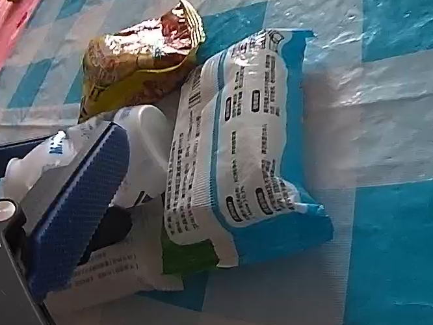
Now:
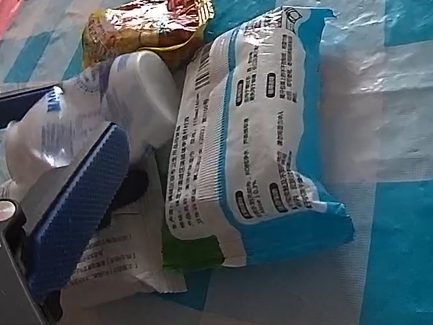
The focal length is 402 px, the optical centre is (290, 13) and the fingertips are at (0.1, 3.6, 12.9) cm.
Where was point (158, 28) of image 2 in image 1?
[154, 52]
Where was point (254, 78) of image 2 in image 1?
[240, 95]
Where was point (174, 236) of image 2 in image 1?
[173, 241]
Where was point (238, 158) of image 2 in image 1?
[228, 167]
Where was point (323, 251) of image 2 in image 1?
[307, 250]
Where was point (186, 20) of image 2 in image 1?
[180, 44]
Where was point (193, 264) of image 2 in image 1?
[191, 267]
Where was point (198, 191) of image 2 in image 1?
[193, 199]
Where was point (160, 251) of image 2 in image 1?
[160, 256]
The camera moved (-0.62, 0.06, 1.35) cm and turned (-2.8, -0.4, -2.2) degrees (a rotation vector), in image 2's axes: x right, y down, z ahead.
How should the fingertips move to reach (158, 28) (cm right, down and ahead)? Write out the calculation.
In image 1: (154, 52)
Lens distortion: small
Corrected for the turn = (154, 52) rotated by (2.8, 0.4, 2.2) degrees = (157, 27)
Shift in x = 157 − 158 = -1 px, too small to triangulate
Estimated depth ≈ 18.4 cm
Right of the camera ≈ -6.3 cm
Down from the camera ≈ 0.7 cm
From the fingertips = (right, down, depth) − fingertips = (-6.3, 0.7, 18.4) − (0.1, 3.6, 12.9) = (-6.4, -2.9, 5.5) cm
Between the fingers? no
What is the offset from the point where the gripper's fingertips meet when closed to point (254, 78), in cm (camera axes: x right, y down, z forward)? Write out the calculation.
In image 1: (240, 95)
Lens distortion: small
Corrected for the turn = (240, 95) rotated by (2.8, 0.4, 2.2) degrees = (241, 73)
Shift in x = 241 − 254 = -13 px
Pixels from centre = 241 − 290 = -49 px
Depth = (focal length × move right − pixels from centre × move ahead) / shift = (402 × (-0.62) − (-49) × 1.35) / (-13) = (-249.24 − (-66.15)) / (-13) = -183.09 / (-13) = 14.1 cm
Right of the camera = (x − centre x) × depth / focal length = (254 − 290) × 14.1 / 402 = -1.3 cm
Down from the camera = (y − centre y) × depth / focal length = (78 − 13) × 14.1 / 402 = 2.3 cm
From the fingertips = (right, down, depth) − fingertips = (-1.3, 2.3, 14.1) − (0.1, 3.6, 12.9) = (-1.4, -1.3, 1.2) cm
Between the fingers? maybe
